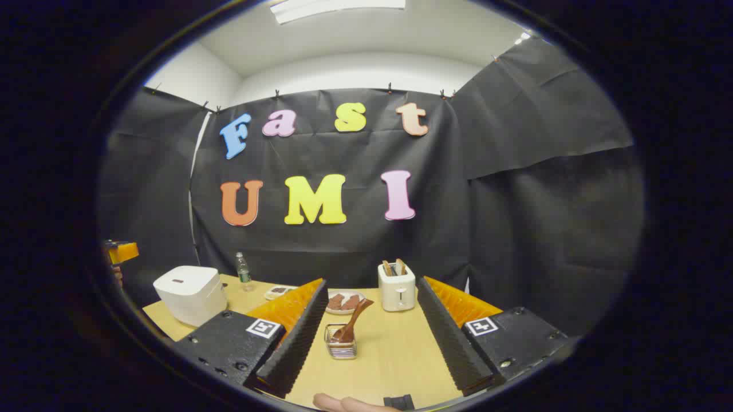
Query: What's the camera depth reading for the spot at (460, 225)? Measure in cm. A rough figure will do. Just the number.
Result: 99
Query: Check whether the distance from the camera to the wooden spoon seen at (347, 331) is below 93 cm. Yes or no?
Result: Yes.
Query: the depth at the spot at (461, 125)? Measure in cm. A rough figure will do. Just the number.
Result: 101
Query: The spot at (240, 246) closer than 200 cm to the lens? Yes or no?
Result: Yes.
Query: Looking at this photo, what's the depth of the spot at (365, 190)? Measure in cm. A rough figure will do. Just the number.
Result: 101
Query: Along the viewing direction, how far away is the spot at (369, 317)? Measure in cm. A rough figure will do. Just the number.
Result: 57
